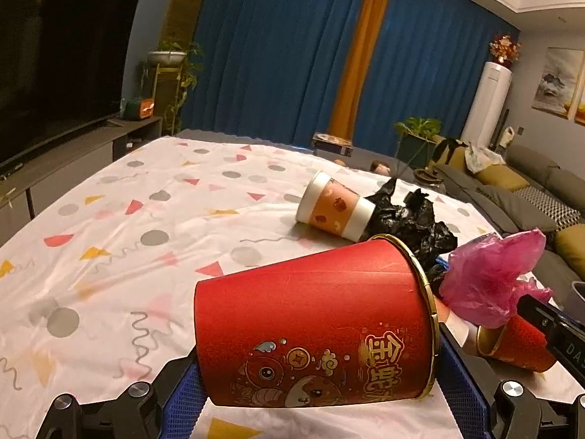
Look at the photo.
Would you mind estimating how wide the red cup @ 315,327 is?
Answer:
5.6 centimetres
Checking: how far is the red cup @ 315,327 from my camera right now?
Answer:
9.2 centimetres
